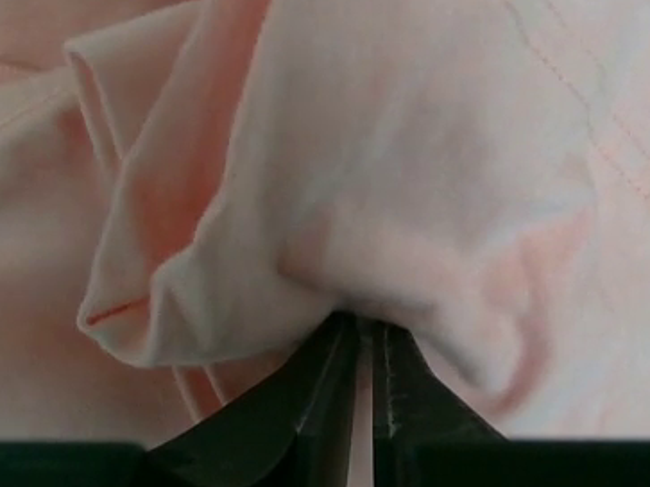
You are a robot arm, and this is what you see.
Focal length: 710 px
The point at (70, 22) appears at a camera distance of 5 inches.
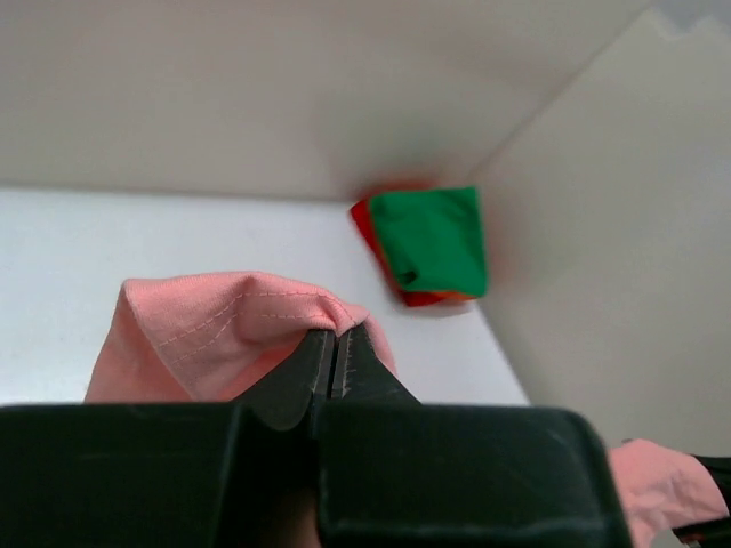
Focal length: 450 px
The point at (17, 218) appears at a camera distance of 20 inches.
